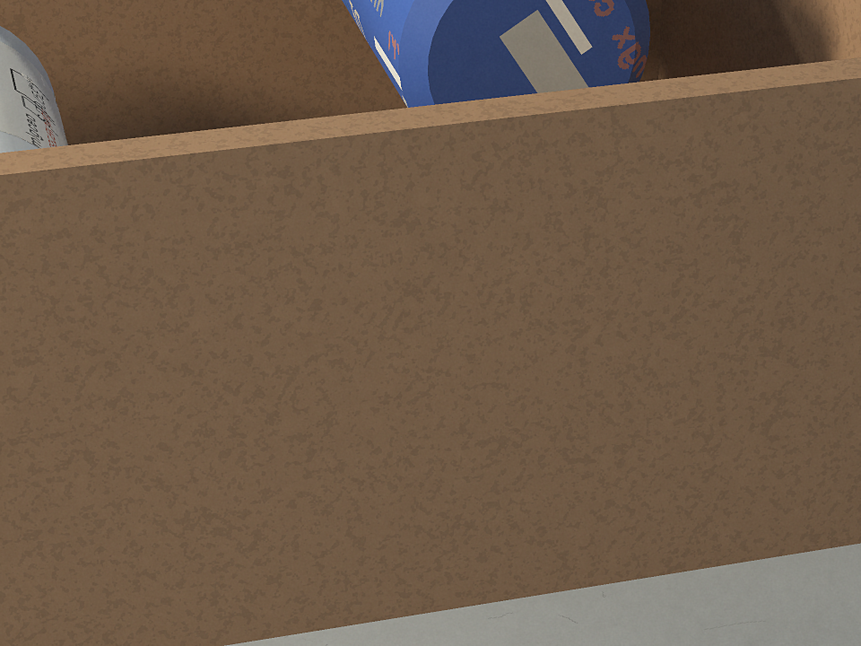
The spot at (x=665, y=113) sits 468 mm from the camera.
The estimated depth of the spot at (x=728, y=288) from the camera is 492 mm.
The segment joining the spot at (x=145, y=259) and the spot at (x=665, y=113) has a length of 112 mm.
